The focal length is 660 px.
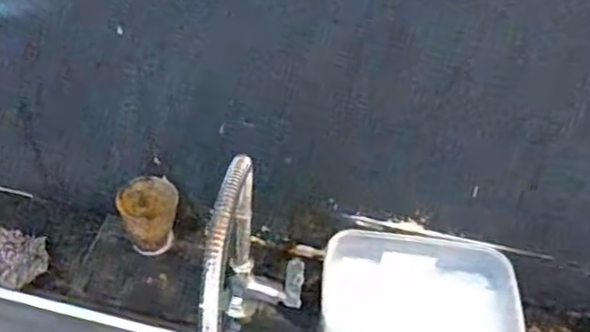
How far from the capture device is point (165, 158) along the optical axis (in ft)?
2.599

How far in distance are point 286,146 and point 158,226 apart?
176 millimetres

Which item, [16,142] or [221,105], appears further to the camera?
[16,142]

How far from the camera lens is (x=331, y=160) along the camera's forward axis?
2.535 feet

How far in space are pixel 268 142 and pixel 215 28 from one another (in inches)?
5.53

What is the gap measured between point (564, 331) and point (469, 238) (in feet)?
0.513

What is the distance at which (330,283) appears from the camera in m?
0.770

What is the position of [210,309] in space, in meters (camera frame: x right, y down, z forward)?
(-0.059, 0.098, 0.444)

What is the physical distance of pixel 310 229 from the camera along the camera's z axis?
80.2 cm

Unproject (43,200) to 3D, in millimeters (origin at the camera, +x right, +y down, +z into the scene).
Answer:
(-338, 46, 847)

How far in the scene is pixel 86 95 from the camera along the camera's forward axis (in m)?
0.777

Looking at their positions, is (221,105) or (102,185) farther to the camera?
(102,185)

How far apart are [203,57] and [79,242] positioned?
29.6 centimetres

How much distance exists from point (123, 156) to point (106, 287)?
0.537 ft

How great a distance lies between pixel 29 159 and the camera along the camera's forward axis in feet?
2.715

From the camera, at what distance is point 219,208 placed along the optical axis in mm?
476

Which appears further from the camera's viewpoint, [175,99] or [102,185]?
[102,185]

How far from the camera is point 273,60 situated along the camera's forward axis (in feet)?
2.360

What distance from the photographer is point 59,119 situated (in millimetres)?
799

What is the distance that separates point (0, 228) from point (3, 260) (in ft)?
0.141

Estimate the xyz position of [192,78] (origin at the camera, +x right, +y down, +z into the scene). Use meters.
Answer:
(-0.116, -0.097, 0.730)
